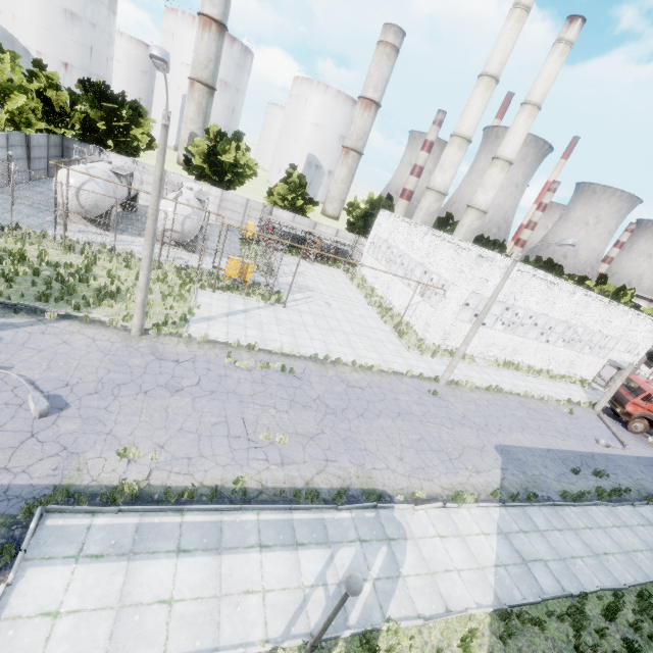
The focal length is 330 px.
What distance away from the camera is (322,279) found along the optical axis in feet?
108

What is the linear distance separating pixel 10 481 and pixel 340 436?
990cm

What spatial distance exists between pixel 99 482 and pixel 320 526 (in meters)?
6.17

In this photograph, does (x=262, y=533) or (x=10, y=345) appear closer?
(x=262, y=533)

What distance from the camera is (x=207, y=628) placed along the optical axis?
6.80 metres

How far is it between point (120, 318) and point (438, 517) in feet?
51.5

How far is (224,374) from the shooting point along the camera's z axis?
14266 mm

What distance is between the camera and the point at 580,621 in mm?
9617

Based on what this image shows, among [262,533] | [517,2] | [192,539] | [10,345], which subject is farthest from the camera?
[517,2]

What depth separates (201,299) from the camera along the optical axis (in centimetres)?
1978

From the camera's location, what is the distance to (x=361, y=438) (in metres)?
13.7

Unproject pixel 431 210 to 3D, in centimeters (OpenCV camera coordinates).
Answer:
(1318, -1460, 4116)

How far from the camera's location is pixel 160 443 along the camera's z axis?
1022 cm

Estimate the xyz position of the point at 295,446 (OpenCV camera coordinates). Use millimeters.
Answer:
(-1149, 4426, 12055)

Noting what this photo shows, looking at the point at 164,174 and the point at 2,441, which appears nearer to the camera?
the point at 2,441

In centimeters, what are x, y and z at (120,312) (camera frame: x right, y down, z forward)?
(-965, -65, 1533)

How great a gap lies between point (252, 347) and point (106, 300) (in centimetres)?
748

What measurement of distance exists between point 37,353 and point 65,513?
6.70 metres

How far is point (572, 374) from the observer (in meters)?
33.2

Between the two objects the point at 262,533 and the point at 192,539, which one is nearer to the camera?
the point at 192,539

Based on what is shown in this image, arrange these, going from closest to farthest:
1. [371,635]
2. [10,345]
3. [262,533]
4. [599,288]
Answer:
[371,635] → [262,533] → [10,345] → [599,288]

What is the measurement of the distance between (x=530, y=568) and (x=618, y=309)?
29.5 meters

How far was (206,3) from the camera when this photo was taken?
6238cm
